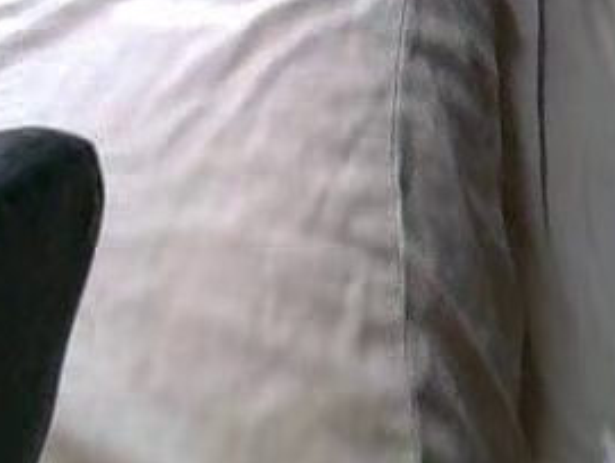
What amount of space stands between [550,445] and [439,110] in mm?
145

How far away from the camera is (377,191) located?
1.048 ft

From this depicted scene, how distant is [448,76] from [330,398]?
0.17m

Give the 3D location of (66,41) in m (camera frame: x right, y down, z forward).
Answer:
(-0.108, -0.086, 0.421)

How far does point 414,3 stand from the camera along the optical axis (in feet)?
1.31

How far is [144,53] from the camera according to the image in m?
0.40

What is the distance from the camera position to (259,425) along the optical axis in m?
0.26

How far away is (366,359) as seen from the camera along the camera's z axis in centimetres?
27.0

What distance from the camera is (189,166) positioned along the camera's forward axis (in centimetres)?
34.0

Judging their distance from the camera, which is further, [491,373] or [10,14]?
[10,14]

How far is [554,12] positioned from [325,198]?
0.33 m

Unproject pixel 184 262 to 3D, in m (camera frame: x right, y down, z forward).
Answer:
(-0.040, 0.010, 0.306)

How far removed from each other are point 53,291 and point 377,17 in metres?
0.32

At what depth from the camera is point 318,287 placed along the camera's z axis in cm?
29.0

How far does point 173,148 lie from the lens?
1.145 feet

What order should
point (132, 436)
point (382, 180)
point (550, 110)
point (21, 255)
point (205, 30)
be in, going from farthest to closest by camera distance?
1. point (550, 110)
2. point (205, 30)
3. point (382, 180)
4. point (132, 436)
5. point (21, 255)

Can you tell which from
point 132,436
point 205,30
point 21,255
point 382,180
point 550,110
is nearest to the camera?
point 21,255

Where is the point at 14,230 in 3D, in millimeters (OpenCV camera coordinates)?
(-24, 0, 78)

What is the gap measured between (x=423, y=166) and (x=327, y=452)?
0.13m

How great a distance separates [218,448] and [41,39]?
249 mm

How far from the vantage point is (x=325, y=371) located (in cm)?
26.6

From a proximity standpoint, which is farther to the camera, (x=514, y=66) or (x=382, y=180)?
(x=514, y=66)

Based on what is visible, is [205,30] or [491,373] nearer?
[491,373]
